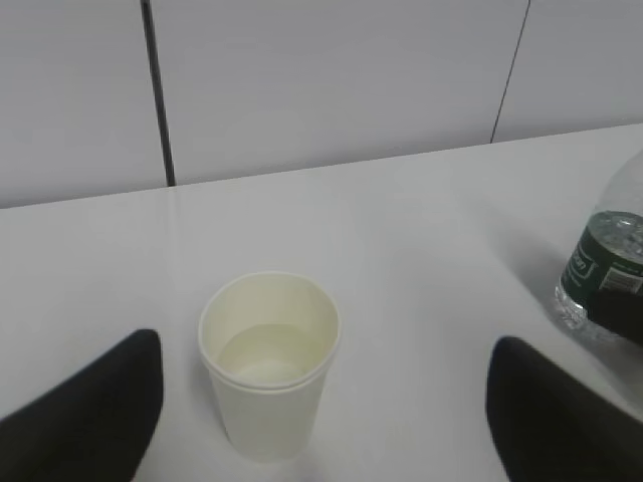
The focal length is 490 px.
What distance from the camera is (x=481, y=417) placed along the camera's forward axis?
298 mm

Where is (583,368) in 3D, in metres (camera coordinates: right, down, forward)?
(0.174, 0.096, 0.333)

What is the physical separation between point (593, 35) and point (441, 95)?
0.193m

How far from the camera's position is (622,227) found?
0.315 metres

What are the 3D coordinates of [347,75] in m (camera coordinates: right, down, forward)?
(0.025, -0.147, 0.490)

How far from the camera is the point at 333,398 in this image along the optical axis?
301 mm

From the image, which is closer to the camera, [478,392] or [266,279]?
[266,279]

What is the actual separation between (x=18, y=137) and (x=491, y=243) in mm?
416

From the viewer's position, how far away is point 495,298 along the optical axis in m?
0.381

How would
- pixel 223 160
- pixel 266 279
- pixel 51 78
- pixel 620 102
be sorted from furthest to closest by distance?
pixel 620 102 → pixel 223 160 → pixel 51 78 → pixel 266 279

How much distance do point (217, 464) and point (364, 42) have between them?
38.1 centimetres

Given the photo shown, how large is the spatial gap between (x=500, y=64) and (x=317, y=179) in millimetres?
242

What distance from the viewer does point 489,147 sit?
0.588 m

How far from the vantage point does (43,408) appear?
77 mm

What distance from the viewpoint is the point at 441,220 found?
0.462 meters

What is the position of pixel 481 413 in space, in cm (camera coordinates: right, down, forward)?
(9.6, 11.4, 30.0)

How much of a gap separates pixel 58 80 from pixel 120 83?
46 millimetres

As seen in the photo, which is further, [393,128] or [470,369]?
[393,128]

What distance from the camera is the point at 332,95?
49.7 cm

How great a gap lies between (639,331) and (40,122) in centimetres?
46.9

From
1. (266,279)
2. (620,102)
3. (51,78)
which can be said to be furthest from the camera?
(620,102)

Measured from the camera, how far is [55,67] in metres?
0.399

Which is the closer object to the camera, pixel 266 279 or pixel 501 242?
pixel 266 279
